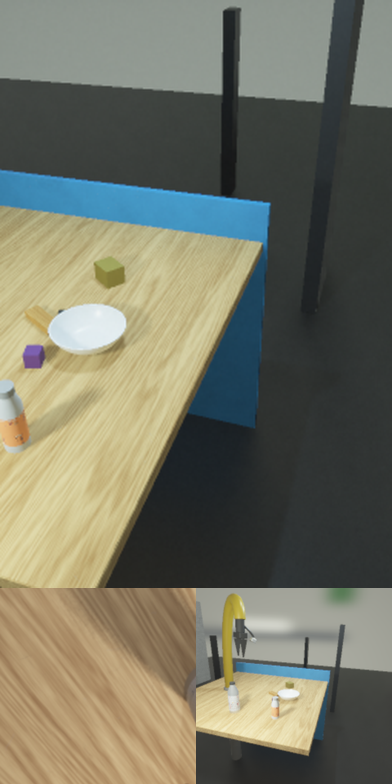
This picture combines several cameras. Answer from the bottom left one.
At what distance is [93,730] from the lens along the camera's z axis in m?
0.459

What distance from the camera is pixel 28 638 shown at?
16.15 inches

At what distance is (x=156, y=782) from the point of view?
49.2 centimetres

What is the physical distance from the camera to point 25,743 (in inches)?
18.35

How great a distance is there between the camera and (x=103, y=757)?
1.559ft
